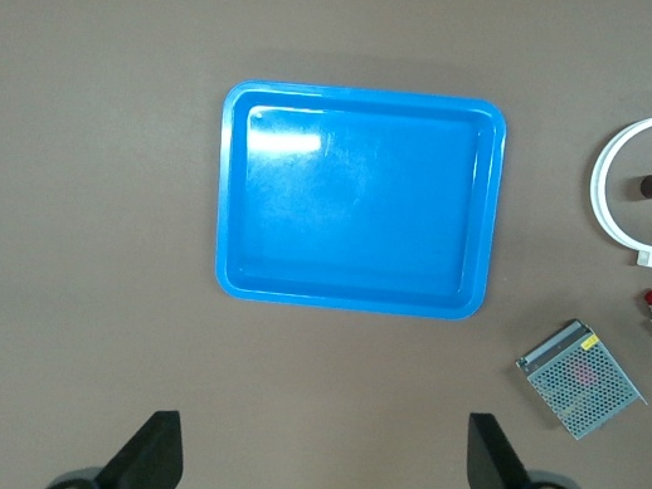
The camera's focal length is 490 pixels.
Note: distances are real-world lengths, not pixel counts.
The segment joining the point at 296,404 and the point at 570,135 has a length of 19 inches.
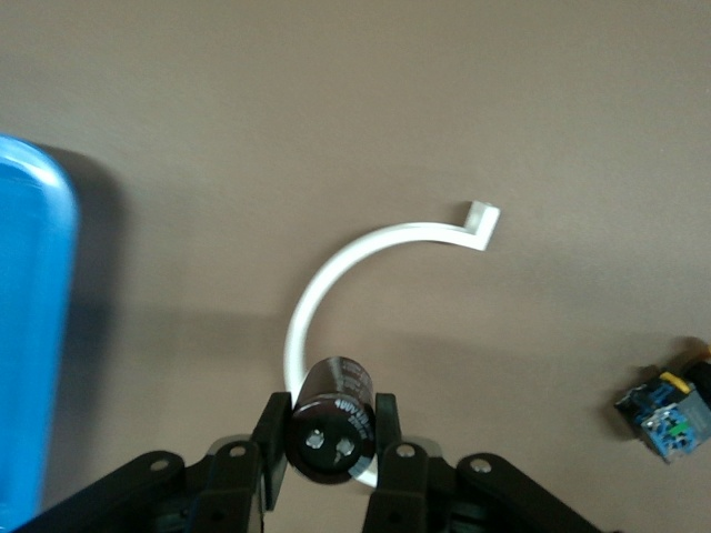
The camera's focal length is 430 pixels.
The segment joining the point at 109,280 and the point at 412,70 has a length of 8 inches.
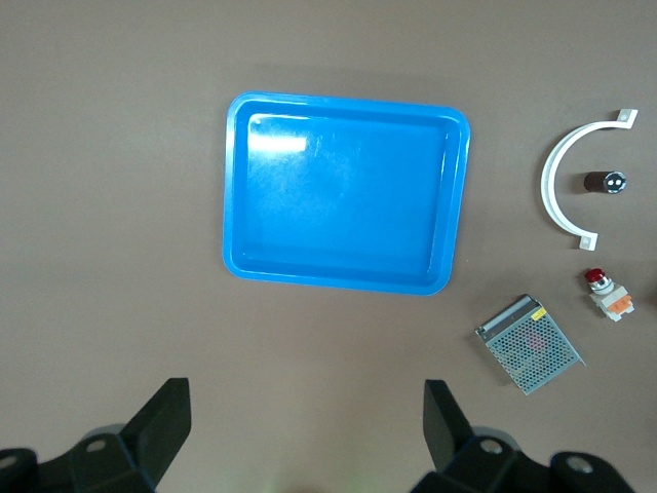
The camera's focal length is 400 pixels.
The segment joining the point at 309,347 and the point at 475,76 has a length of 18 inches.
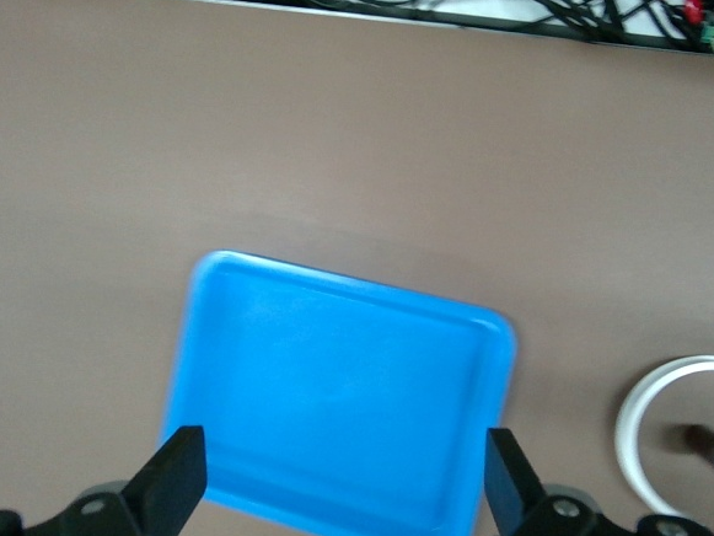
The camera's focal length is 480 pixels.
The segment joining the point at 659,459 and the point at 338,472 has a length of 13 inches.
